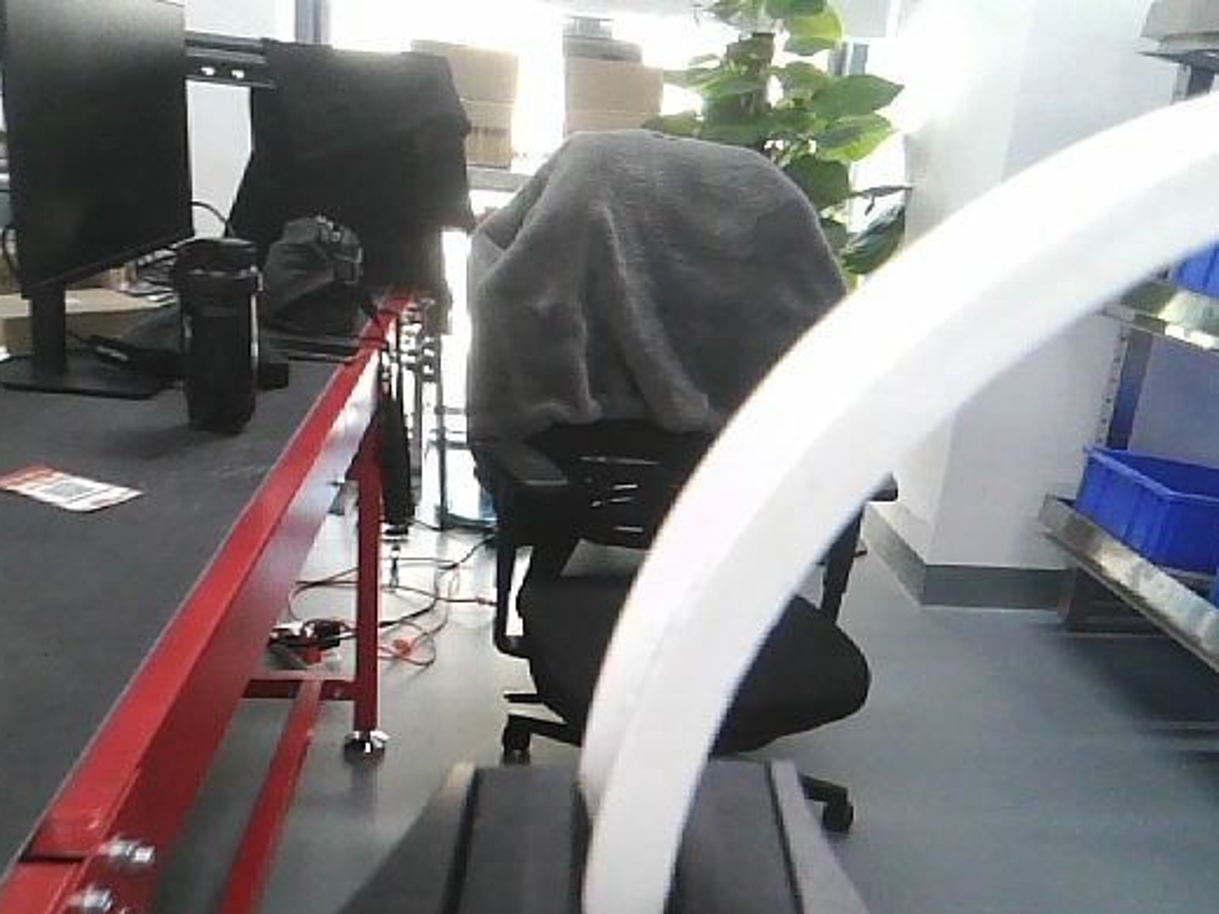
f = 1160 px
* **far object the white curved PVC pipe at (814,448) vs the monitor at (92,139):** The monitor.
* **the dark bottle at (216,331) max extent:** 0.21 m.
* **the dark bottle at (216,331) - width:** 0.07 m.
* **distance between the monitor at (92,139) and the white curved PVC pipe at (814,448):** 1.39 m.
